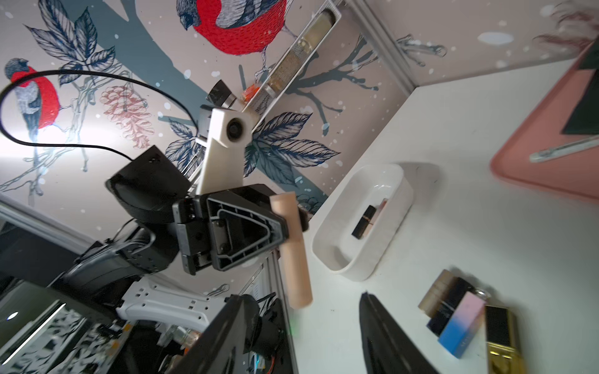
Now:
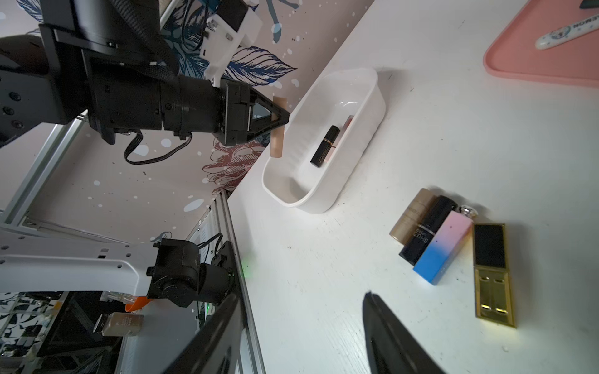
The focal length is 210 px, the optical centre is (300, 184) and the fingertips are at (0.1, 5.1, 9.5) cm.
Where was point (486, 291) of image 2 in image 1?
[497, 366]
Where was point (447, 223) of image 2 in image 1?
[464, 302]
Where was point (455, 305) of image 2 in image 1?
out of view
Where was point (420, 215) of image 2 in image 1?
[443, 293]
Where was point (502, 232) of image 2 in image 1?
[507, 315]
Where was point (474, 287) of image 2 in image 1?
[487, 362]
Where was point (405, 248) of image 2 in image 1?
[431, 321]
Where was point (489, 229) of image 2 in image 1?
[497, 311]
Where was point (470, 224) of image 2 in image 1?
[482, 305]
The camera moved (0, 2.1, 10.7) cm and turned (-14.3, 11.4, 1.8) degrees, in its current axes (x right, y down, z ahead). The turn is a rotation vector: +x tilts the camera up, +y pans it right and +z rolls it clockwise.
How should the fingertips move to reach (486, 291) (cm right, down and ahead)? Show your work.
Match in image 1: (497, 366)
Lens distortion: small
With the camera's turn undone = (497, 366) rotated by (14.3, -11.4, -1.8) degrees = (413, 269)
Shift in x = 413 - 486 = -73 px
Pixels from centre = 413 - 300 = 113 px
Depth = (focal length × move right - pixels from centre × move ahead) / shift = (210 × 0 - 113 × 10.7) / (-73) = (0 - 1209.1) / (-73) = -1209.1 / (-73) = 16.6 cm
Right of the camera ≈ 14.7 cm
Down from the camera ≈ 7.9 cm
Offset = (right, down, depth) - fingertips = (14.7, 7.9, 16.6) - (0.1, 5.1, 9.5) = (14.6, 2.8, 7.1) cm
Between the fingers? no
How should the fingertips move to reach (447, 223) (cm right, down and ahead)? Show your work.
Match in image 1: (464, 302)
Lens distortion: small
With the camera's turn undone = (464, 302) rotated by (14.3, -11.4, -1.8) degrees = (397, 228)
Shift in x = 397 - 447 = -50 px
Pixels from centre = 397 - 300 = 97 px
Depth = (focal length × move right - pixels from centre × move ahead) / shift = (210 × 0 - 97 × 10.7) / (-50) = (0 - 1037.9) / (-50) = -1037.9 / (-50) = 20.8 cm
Right of the camera ≈ 14.5 cm
Down from the camera ≈ 3.6 cm
Offset = (right, down, depth) - fingertips = (14.5, 3.6, 20.8) - (0.1, 5.1, 9.5) = (14.4, -1.5, 11.3) cm
Between the fingers? no
